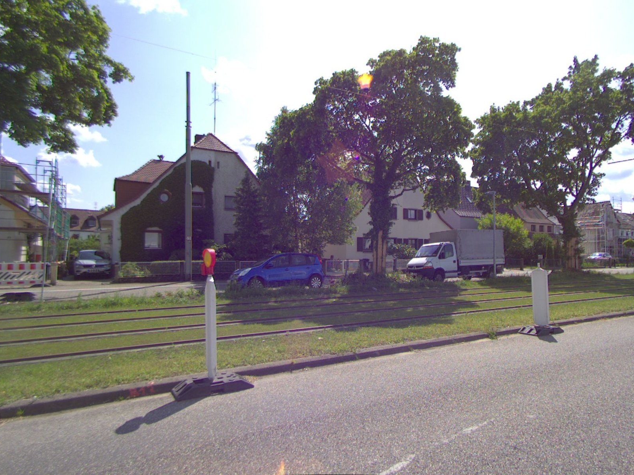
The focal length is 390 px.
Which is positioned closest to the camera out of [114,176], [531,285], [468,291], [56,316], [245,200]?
[531,285]

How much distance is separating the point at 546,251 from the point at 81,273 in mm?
39595

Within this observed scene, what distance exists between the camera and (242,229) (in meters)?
24.5

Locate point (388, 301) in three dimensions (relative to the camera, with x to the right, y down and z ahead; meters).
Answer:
(2.14, 1.85, 11.61)

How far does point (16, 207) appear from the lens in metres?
23.0

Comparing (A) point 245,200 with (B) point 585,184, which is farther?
(B) point 585,184

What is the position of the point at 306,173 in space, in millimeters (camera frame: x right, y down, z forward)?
(-537, -3242, 20663)

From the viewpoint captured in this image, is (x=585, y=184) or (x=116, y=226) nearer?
(x=116, y=226)

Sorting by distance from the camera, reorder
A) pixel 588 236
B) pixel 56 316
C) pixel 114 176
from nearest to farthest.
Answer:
pixel 56 316 → pixel 114 176 → pixel 588 236

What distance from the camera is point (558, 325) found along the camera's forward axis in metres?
7.79

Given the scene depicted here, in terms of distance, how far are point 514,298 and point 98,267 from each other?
69.5 feet

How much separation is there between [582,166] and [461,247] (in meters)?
11.0

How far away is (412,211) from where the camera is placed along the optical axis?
37.4m

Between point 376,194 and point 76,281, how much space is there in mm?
14793

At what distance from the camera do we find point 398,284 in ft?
53.5

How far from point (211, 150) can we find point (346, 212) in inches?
431

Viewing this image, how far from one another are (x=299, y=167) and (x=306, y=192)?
5.71m

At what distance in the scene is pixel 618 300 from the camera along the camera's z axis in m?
11.2

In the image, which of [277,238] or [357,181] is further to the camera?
[277,238]

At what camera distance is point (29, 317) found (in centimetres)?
916

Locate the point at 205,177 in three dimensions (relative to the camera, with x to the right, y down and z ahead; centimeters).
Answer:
(-785, -405, 2784)

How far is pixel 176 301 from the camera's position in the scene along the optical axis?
38.8 ft

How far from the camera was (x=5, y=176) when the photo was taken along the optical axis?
2384 centimetres
